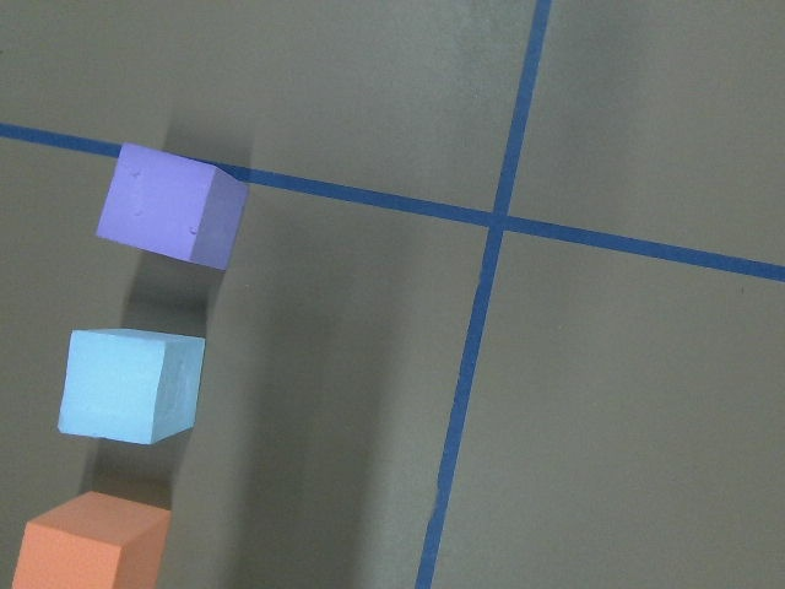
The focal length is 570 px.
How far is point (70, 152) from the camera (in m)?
0.417
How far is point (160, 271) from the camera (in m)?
0.406
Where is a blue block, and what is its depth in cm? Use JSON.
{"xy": [131, 379], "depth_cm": 32.3}
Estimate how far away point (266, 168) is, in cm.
40.5
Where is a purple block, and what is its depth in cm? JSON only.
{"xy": [173, 205], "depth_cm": 32.8}
